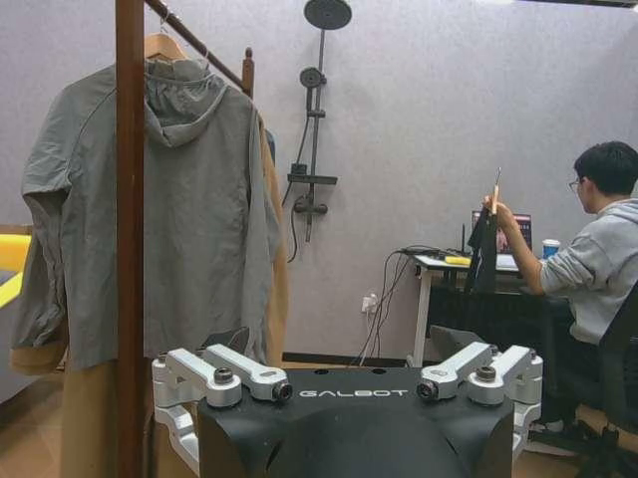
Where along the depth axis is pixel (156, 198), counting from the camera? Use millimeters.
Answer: 854mm from the camera.
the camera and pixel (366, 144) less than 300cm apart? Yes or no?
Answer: yes
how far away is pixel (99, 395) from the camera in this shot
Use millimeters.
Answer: Looks like 831mm.
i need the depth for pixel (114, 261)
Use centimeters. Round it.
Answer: Depth: 81cm.
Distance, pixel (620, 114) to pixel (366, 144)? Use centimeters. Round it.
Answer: My estimate is 148cm.
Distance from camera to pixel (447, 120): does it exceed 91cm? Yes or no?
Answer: yes
